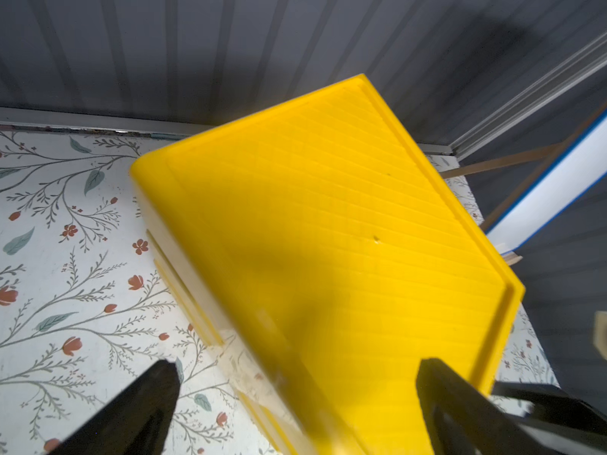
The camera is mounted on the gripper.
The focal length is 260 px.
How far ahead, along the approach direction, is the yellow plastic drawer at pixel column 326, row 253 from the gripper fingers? About 0.05 metres
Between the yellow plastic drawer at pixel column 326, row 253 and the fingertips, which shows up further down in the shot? The fingertips
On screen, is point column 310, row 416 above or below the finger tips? Below
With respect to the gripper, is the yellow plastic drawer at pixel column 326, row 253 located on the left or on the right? Right
